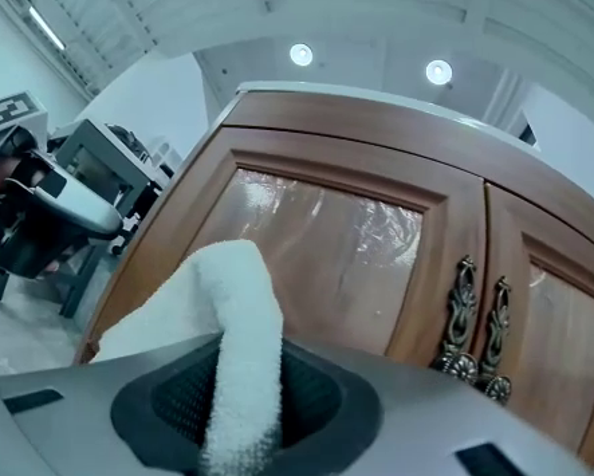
(1) From the camera's point of view, is the surface at [173, 150] or the surface at [129, 144] farther away? Reply in plain English.
Solution: It's the surface at [173, 150].
(2) the depth at the surface at [219, 54]? Give it in m. Round it. Reply in plain English.
Solution: The camera is 4.6 metres from the surface at [219, 54].
(3) What distance is the surface at [260, 99] from the camera at? Give it in m. Round it. Reply in plain English.
Solution: Depth: 0.2 metres.
(4) I'm trying to tell which is farther from the camera, the surface at [200, 89] or the surface at [168, 255]. Reply in plain English.
Solution: The surface at [200, 89], I'd say.
